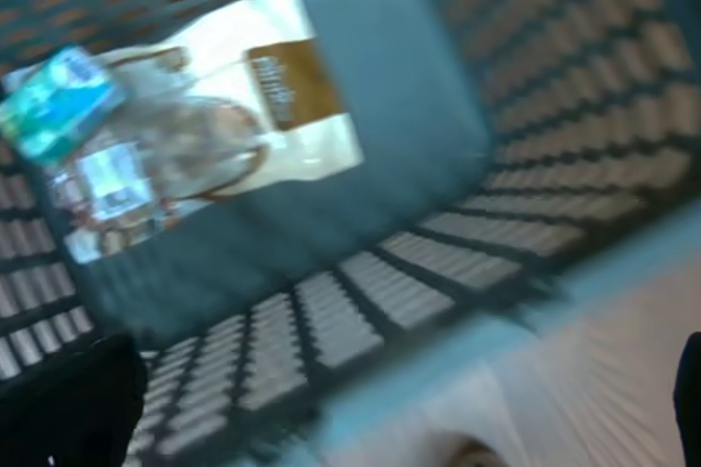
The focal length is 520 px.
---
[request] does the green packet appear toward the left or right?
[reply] left
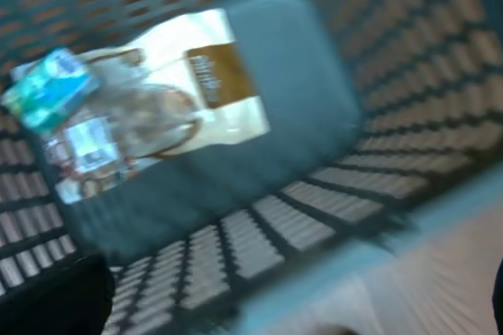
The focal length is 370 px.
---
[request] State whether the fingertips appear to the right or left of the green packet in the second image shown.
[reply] right
